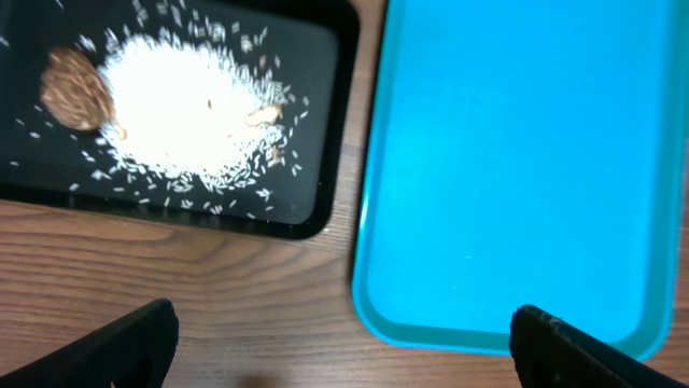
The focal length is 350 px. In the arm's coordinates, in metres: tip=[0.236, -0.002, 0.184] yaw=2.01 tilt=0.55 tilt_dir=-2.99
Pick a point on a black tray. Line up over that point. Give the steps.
Black tray: at (44, 25)
Where the gripper would land: (303, 253)
Offset right in the image ≈ -0.193 m
Offset up in the image ≈ 0.167 m
Image right, in the arm's axes = (cos(yaw), sin(yaw)) = (cos(2.01), sin(2.01)) = (-0.425, 0.905)
Image up, in the arm's axes = (-sin(yaw), cos(yaw)) = (-0.905, -0.425)
Move = offset right · image right + offset up · image up = -0.193 · (-0.425, 0.905) + 0.167 · (-0.905, -0.425) = (-0.069, -0.246) m
Goal = tip + move = (0.236, -0.002) + (-0.069, -0.246) = (0.167, -0.248) m
Length of the move = √((-0.069)² + (-0.246)²) = 0.255 m
Lined up before the move (within 0.02 m)? 0.255 ≥ 0.02, so no
